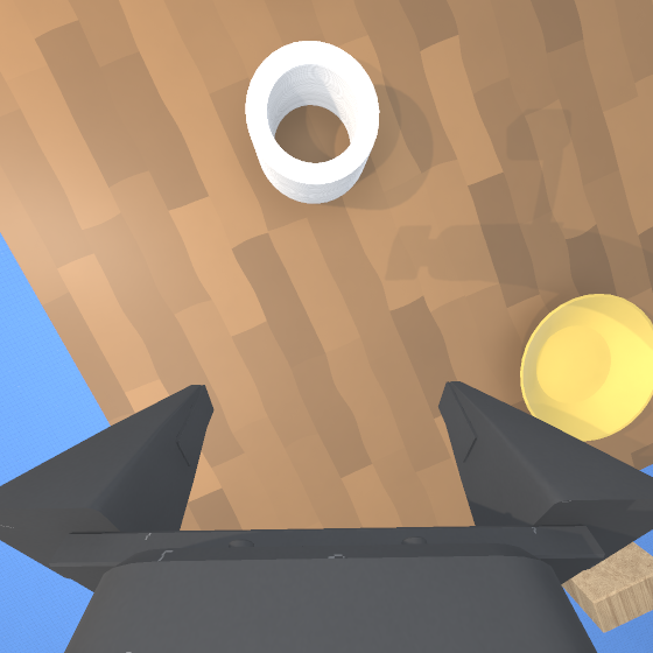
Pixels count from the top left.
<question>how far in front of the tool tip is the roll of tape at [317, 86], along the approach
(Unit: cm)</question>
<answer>The roll of tape at [317, 86]: 25.0 cm.</answer>
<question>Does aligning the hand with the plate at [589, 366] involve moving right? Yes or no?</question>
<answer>yes</answer>
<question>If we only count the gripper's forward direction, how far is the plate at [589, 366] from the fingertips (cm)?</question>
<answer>Looks like 15.7 cm.</answer>
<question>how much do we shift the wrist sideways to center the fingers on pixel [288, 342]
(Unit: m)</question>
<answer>Around 0.038 m left.</answer>
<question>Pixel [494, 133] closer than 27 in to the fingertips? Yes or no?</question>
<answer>yes</answer>
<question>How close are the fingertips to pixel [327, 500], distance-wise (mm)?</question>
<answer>roughly 268 mm</answer>
